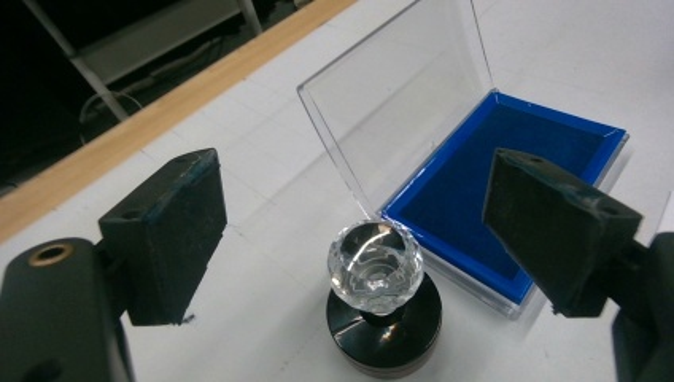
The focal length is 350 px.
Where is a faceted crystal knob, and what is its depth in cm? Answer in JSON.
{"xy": [375, 263], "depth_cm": 12.7}
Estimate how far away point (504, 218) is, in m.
0.097
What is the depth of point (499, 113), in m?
0.232
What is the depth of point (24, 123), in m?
1.265
